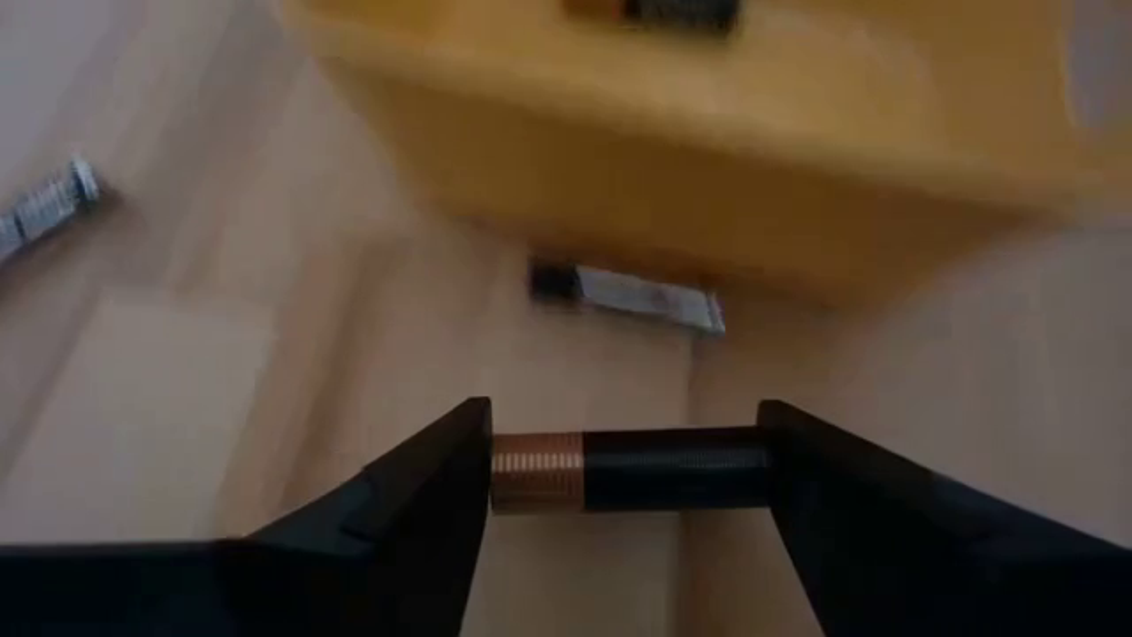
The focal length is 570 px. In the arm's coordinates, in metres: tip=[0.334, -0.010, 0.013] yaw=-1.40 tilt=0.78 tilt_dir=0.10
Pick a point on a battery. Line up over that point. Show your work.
Battery: at (630, 473)
Going straight down, the gripper lands at: (623, 424)
Offset right in the picture ≈ -0.001 m
Offset up in the picture ≈ -0.012 m
Picture right, in the arm's axes = (cos(yaw), sin(yaw)) = (cos(-1.40), sin(-1.40)) = (0.170, -0.985)
Picture up, in the arm's axes = (-sin(yaw), cos(yaw)) = (0.985, 0.170)
Move = offset right · picture right + offset up · picture up = -0.001 · (0.170, -0.985) + (-0.012) · (0.985, 0.170) = (-0.012, -0.001) m
Target = tip + move = (0.334, -0.010) + (-0.012, -0.001) = (0.322, -0.011) m
Distance to move = √((-0.012)² + (-0.001)²) = 0.012 m
Lined up before moving (within 0.02 m)? 0.012 < 0.02, so yes
